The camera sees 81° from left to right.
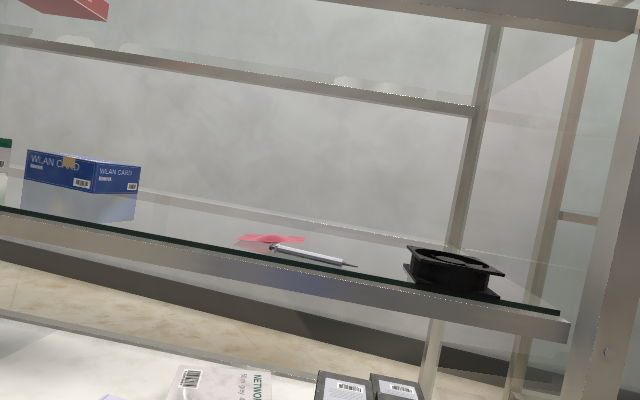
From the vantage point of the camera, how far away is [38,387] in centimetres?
63.6

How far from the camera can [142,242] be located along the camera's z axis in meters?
0.36

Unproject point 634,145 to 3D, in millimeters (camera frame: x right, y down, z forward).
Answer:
(253, -44, 300)

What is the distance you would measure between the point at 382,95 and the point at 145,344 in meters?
0.73

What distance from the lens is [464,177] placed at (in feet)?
2.46

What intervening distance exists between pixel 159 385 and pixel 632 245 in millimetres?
748

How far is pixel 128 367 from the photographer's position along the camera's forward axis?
0.74 metres

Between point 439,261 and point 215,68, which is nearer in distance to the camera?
point 439,261

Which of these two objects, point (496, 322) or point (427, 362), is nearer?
point (496, 322)

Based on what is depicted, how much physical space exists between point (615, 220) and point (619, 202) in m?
0.01

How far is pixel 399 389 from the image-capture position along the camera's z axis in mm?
729

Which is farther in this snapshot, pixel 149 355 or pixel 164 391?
pixel 149 355

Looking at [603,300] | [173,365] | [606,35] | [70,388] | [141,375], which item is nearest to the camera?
[603,300]

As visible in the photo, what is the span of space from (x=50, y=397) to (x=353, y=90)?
760 mm

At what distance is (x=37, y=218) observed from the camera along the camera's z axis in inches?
15.18

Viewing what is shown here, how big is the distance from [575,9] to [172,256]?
0.43 metres

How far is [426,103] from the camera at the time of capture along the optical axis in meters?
0.74

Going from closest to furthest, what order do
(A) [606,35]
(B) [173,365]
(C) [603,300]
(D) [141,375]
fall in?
(C) [603,300] → (A) [606,35] → (D) [141,375] → (B) [173,365]

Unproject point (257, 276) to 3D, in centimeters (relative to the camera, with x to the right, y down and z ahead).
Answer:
(-6.0, 7.3, 35.7)

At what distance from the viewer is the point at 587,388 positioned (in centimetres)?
30.8

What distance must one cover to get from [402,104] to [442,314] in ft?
1.63

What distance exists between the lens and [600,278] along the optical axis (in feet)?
1.02

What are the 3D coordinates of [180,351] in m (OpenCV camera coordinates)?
(-0.305, 0.331, 0.815)
